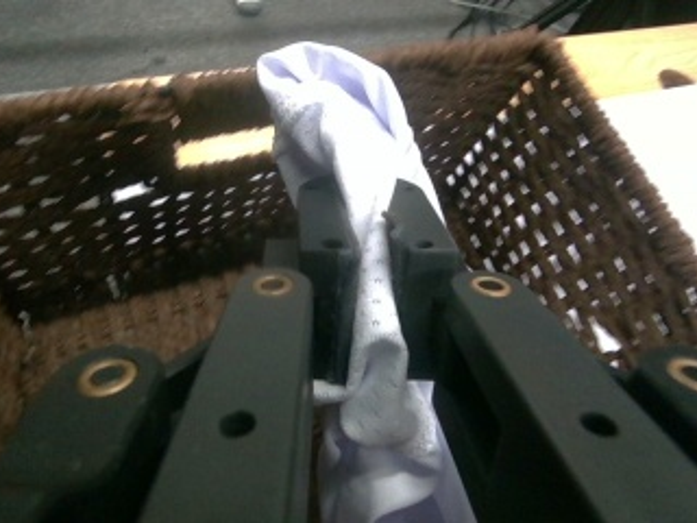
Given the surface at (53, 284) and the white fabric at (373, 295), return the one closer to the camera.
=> white fabric at (373, 295)
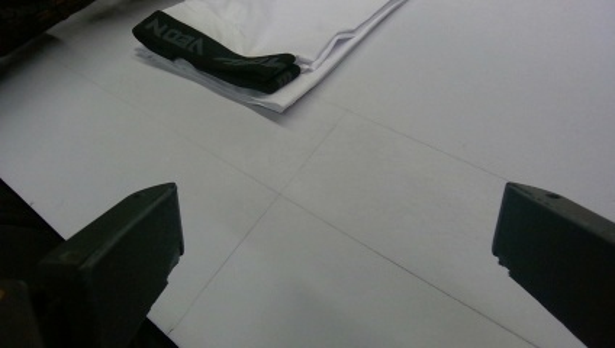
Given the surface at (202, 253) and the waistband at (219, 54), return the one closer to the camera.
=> surface at (202, 253)
